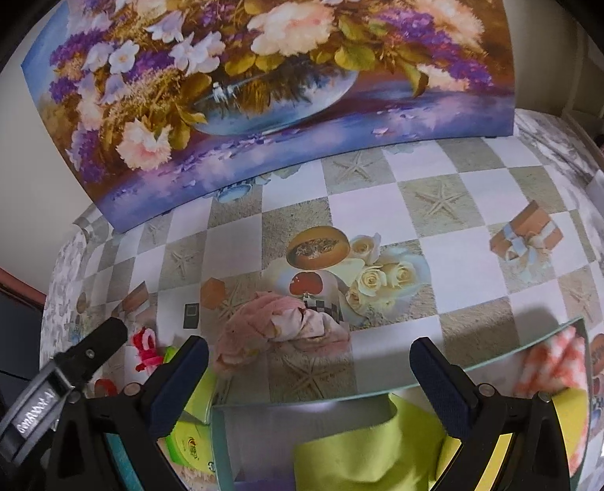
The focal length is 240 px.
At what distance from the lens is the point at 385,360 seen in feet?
0.485

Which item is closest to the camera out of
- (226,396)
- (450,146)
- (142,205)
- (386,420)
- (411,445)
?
(411,445)

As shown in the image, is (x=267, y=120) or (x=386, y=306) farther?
(x=267, y=120)

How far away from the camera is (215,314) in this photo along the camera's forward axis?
0.667ft

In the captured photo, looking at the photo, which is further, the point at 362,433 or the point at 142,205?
the point at 142,205

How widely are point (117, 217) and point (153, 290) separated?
6.24 inches

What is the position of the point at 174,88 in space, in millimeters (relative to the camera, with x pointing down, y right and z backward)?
(-164, -129, -185)

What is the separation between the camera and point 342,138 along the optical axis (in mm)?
233

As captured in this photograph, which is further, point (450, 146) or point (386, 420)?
point (450, 146)

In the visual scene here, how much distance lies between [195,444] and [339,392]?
0.126 m

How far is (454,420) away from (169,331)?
247mm

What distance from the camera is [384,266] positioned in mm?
179

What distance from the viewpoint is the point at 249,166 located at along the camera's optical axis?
10.12 inches

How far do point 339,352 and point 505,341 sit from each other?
13.2cm

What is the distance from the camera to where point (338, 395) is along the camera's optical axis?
14.6 cm

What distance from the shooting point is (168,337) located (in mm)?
208

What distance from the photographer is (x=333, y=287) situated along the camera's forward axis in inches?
7.22

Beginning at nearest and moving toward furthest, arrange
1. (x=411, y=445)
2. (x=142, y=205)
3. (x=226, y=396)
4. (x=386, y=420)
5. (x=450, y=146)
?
(x=411, y=445)
(x=386, y=420)
(x=226, y=396)
(x=450, y=146)
(x=142, y=205)

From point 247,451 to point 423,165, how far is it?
0.991ft

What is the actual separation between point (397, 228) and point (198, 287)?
19.3cm

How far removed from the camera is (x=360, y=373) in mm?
149

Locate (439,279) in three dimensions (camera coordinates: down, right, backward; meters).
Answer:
(0.024, 0.104, -0.161)

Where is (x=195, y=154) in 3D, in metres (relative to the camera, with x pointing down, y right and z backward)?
(-0.105, -0.120, -0.243)
